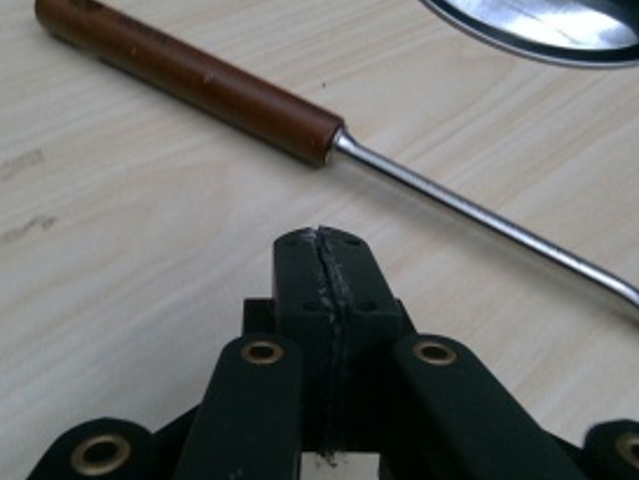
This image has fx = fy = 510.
What's the depth to the brown wooden handle at pixel 186,73? Give it in m.
0.170
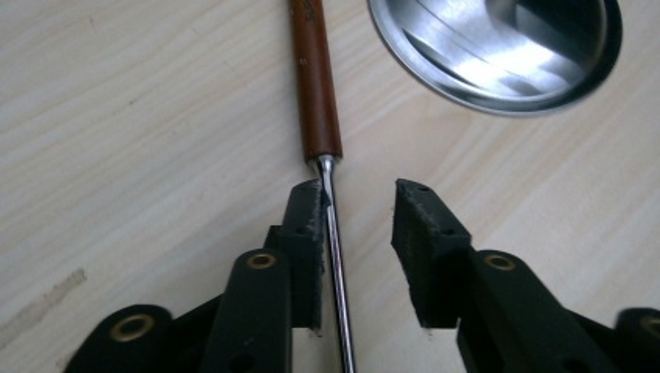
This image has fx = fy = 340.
What's the depth to the handle at pixel 315,76? Give it in m.
0.158
